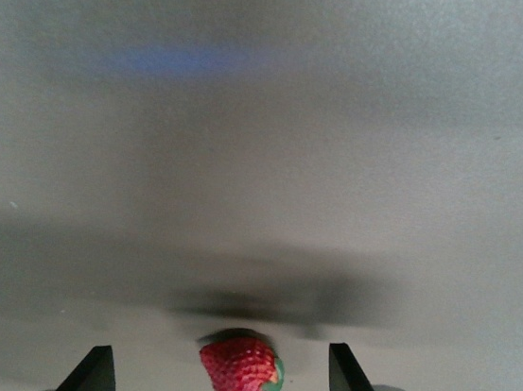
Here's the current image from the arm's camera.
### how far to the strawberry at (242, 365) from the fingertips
1.1 cm

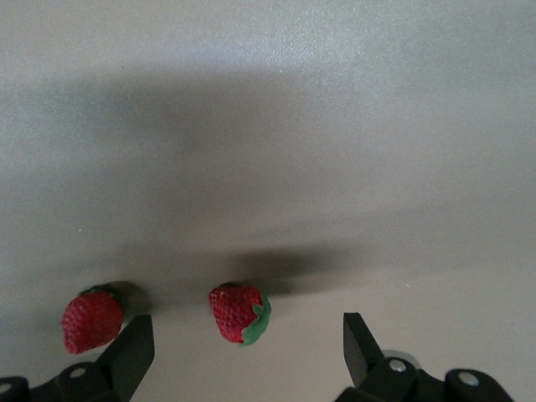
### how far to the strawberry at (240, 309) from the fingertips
1.6 cm

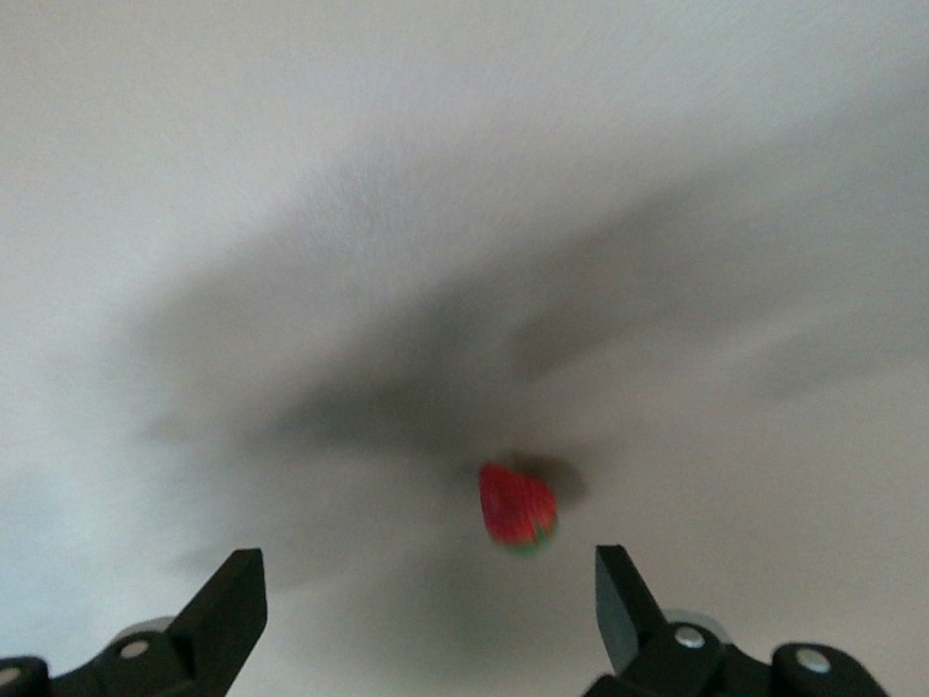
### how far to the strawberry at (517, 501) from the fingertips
6.6 cm

